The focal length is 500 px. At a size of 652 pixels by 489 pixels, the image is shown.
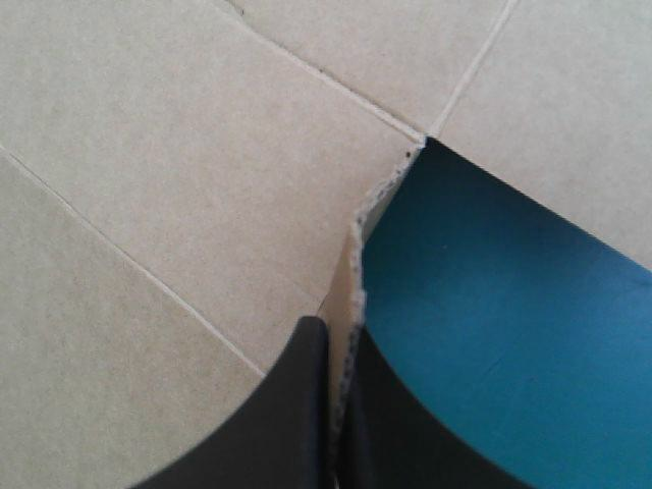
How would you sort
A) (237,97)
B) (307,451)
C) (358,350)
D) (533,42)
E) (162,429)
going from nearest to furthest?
(307,451) → (358,350) → (533,42) → (237,97) → (162,429)

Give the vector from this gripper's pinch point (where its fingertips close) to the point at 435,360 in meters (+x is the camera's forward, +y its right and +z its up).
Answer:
(0.073, 0.041, -0.022)

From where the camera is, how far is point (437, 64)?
17.1 cm

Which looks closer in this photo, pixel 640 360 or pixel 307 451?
pixel 307 451

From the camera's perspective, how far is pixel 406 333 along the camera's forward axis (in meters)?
0.197

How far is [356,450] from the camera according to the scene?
0.070m

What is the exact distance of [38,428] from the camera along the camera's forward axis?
0.273 metres

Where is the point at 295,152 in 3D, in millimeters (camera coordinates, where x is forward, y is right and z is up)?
(194, -11, 27)

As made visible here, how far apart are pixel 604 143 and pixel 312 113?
0.322ft

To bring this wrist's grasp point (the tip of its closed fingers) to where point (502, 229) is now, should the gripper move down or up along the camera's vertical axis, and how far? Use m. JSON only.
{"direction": "up", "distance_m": 0.029}

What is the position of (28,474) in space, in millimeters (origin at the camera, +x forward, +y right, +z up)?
(283, -166, -142)

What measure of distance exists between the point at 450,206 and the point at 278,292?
0.255 ft

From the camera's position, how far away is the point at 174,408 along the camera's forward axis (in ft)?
0.773

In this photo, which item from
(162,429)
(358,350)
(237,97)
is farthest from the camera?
(162,429)

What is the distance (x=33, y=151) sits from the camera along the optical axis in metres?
0.236

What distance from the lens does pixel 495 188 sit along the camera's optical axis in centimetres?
17.4

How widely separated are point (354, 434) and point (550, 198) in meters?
0.124

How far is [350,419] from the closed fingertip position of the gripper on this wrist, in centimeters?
4.4

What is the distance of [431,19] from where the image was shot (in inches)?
6.63

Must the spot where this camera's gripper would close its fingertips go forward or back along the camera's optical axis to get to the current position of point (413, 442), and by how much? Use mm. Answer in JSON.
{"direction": "back", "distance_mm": 52}

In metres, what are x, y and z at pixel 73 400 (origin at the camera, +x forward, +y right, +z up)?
(0.258, -0.128, -0.091)

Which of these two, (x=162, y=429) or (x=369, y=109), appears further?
(x=162, y=429)

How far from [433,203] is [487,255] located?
0.026m

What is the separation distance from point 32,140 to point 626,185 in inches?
9.59

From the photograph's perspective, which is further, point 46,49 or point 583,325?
point 46,49

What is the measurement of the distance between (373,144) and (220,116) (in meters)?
0.064

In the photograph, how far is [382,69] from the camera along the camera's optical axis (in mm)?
178
